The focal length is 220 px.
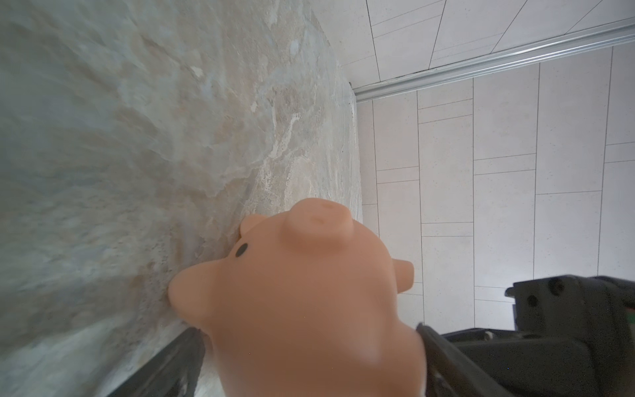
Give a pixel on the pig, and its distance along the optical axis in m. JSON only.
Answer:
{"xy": [309, 292], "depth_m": 0.075}

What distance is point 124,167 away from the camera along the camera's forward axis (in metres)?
0.088

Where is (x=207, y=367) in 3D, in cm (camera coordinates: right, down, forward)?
(-5.4, 8.0, 12.0)

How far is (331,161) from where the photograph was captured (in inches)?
14.03

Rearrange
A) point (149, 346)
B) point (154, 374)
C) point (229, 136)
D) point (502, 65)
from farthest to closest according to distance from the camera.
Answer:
point (502, 65) → point (229, 136) → point (149, 346) → point (154, 374)

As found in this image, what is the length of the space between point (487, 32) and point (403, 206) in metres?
0.412

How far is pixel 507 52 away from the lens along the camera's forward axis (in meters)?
0.520

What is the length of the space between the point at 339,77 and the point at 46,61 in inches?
17.98

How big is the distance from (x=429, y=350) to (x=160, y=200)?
0.125m

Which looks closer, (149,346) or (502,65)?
(149,346)

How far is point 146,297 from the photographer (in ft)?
0.304

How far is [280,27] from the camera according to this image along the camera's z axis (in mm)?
215

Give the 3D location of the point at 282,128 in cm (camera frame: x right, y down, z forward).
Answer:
(-2.4, -7.1, 21.1)

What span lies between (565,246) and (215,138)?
0.826m

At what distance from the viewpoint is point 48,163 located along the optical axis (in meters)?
0.069

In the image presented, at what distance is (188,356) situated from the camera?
0.283 ft

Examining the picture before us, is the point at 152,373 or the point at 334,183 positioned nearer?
the point at 152,373

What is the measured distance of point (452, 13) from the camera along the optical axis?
40.1 cm
